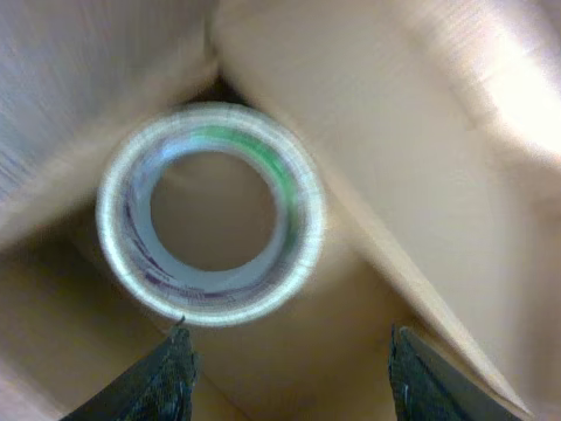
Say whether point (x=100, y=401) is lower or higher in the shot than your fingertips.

lower

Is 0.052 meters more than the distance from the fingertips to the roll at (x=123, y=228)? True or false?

false

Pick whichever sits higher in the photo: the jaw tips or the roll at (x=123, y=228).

the roll at (x=123, y=228)

